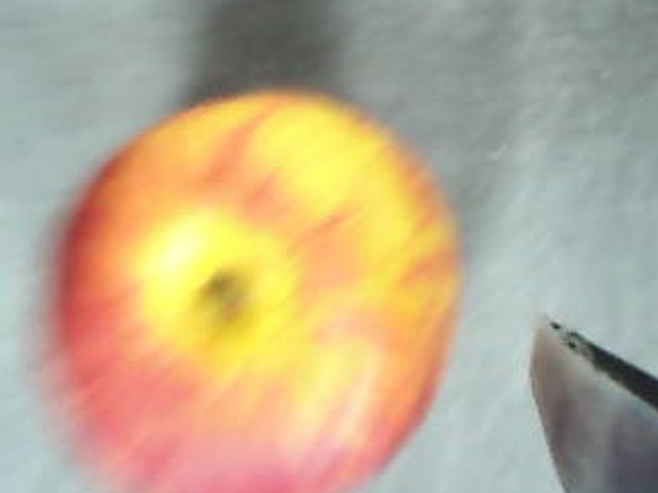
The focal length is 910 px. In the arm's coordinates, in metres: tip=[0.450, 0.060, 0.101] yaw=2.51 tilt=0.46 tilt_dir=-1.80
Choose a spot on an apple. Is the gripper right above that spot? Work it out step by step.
Apple: pixel (258, 278)
Spot straight below the gripper: (267, 359)
Gap right in the picture ≈ -0.002 m
Gap up in the picture ≈ 0.012 m
Picture right, in the arm's axes = (cos(yaw), sin(yaw)) = (cos(2.51), sin(2.51)) = (-0.807, 0.590)
Picture up, in the arm's axes = (-sin(yaw), cos(yaw)) = (-0.590, -0.807)
Move = gap right * picture right + gap up * picture up = -0.002 * (-0.807, 0.590) + 0.012 * (-0.590, -0.807) = (-0.005, -0.011) m
Goal = tip + move = (0.450, 0.060) + (-0.005, -0.011) = (0.445, 0.049) m
Length of the move = sqrt((-0.005)^2 + (-0.011)^2) = 0.012 m
Lined up (within 0.02 m)? 0.012 < 0.02, so yes
